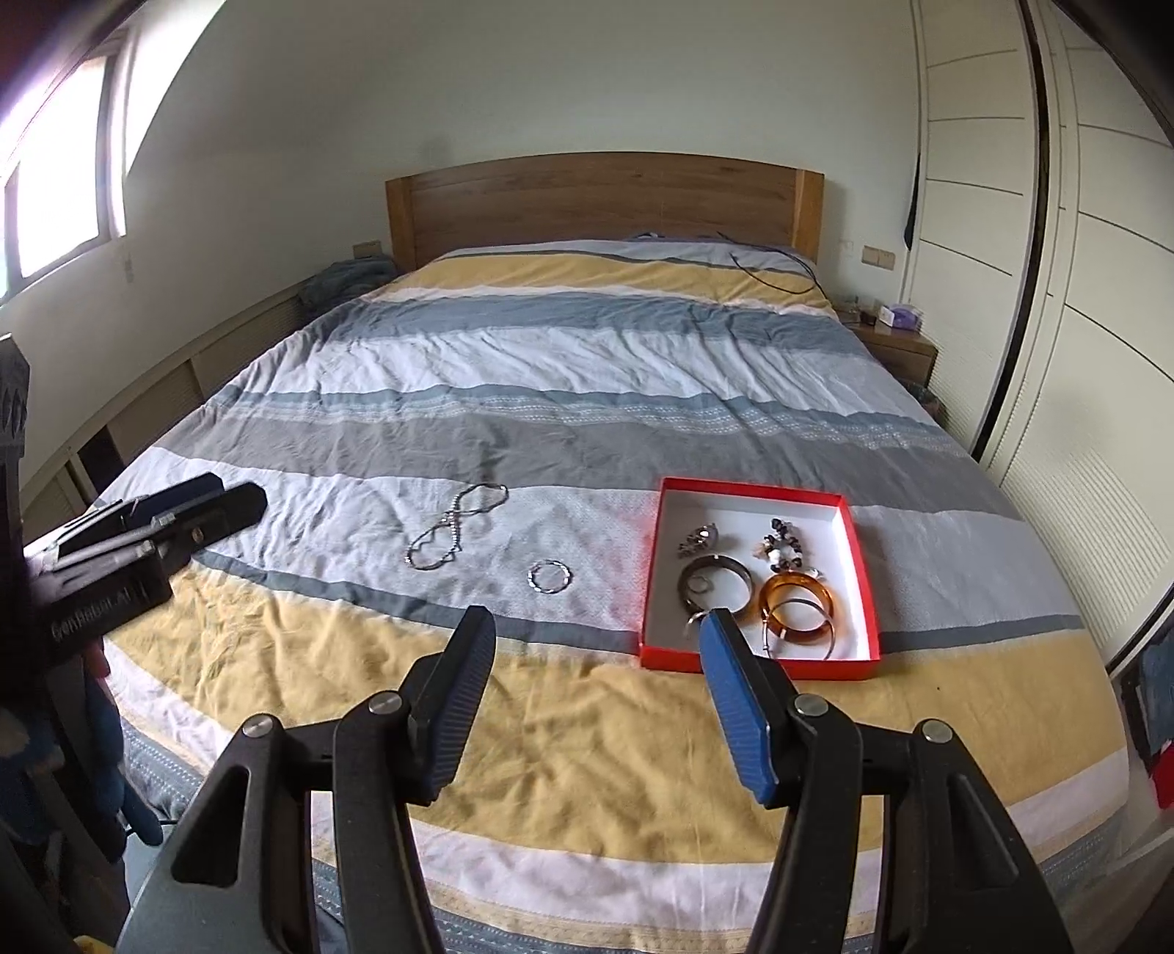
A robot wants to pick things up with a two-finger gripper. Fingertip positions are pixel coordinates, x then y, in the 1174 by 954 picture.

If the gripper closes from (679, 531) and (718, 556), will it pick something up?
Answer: Yes

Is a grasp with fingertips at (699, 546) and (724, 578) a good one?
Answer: No

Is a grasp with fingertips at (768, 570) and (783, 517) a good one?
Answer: No

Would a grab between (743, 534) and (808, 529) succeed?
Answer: Yes

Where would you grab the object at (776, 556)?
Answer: [[751, 538], [800, 534]]

